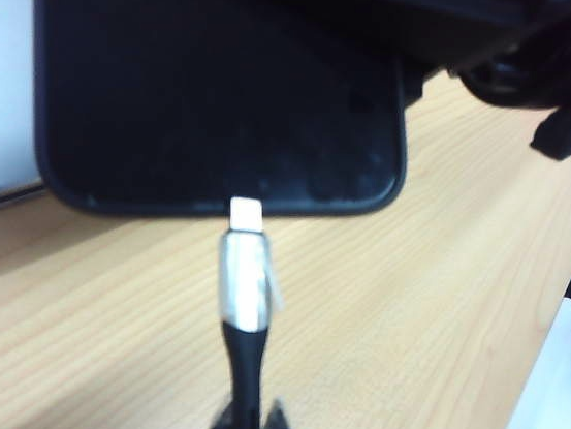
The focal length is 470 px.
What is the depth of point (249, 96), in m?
0.098
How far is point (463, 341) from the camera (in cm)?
25.7
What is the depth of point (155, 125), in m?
0.091
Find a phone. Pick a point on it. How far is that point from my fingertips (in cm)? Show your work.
Where the fingertips would meet: at (252, 417), depth ≈ 9.5 cm
Phone: at (189, 94), depth ≈ 9.4 cm
Forward = object depth - fingertip depth = 9.4 - 9.5 = -0.1 cm
Right of the fingertips ≈ -1.2 cm
Down from the fingertips ≈ -6.5 cm
Distance = sqrt(forward^2 + right^2 + down^2) = sqrt((-0.1)^2 + (-1.2)^2 + (-6.5)^2) = 6.6 cm
